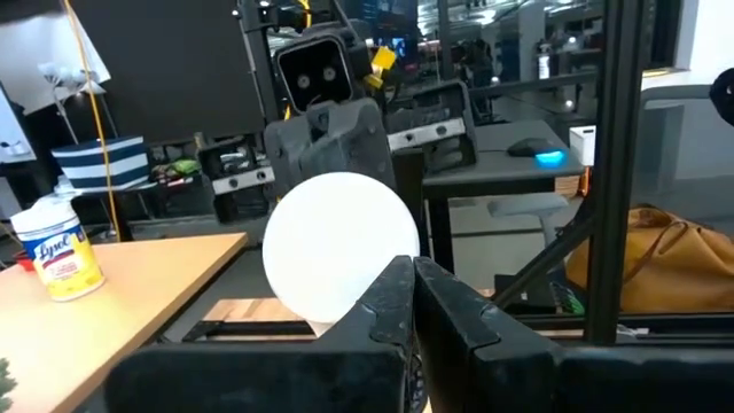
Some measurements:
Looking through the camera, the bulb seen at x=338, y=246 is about 12.3 cm away.
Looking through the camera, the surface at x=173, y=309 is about 78.5 cm away.
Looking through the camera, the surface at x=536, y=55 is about 343.0 cm away.
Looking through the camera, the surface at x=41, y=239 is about 79.4 cm away.
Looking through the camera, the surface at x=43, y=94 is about 321.4 cm away.
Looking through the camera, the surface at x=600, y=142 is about 46.4 cm away.
